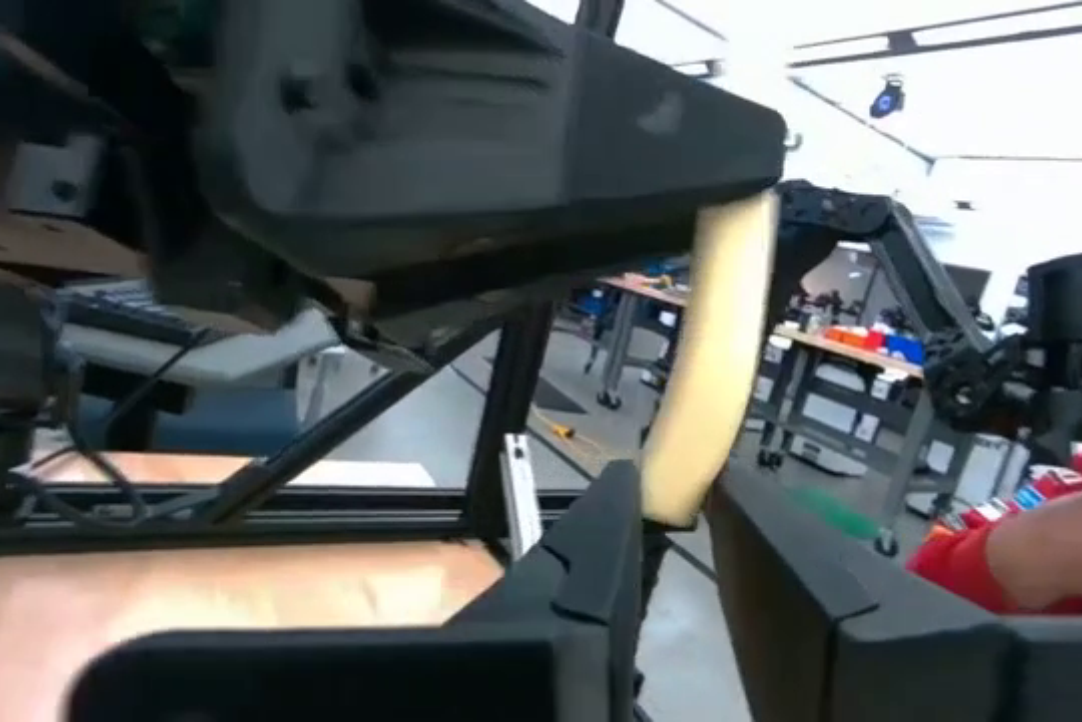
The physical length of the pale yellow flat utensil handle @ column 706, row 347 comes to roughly 5 cm.
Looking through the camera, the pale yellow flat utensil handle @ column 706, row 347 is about 10 cm away.
